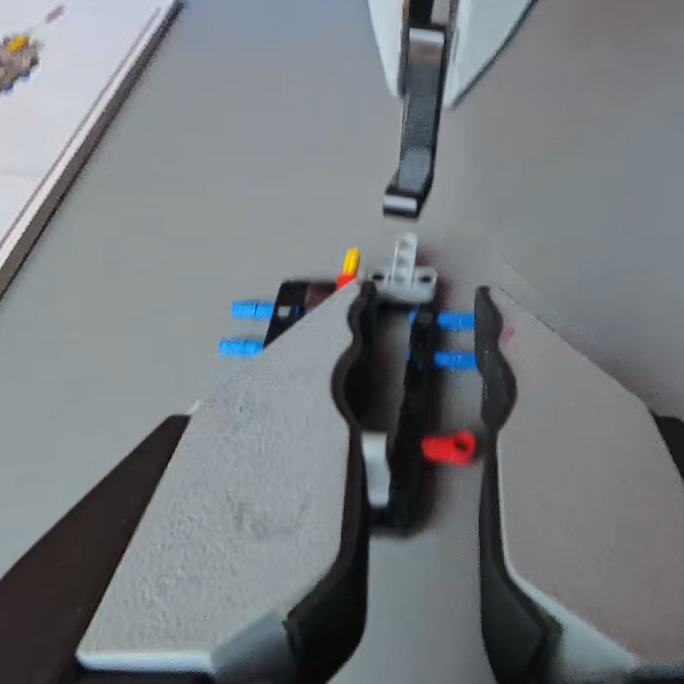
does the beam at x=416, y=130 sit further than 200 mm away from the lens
no
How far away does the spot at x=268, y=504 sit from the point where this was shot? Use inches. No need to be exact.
The camera is separated from the spot at x=268, y=504 by 3 in.
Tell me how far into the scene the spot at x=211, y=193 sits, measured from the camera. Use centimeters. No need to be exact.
The camera is separated from the spot at x=211, y=193 by 27 cm.
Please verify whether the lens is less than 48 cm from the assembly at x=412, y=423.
yes
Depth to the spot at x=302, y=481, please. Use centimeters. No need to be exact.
Relative to the camera, the spot at x=302, y=481 sits at a depth of 8 cm.
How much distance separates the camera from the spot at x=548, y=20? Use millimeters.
In camera coordinates, the spot at x=548, y=20 has a depth of 306 mm.
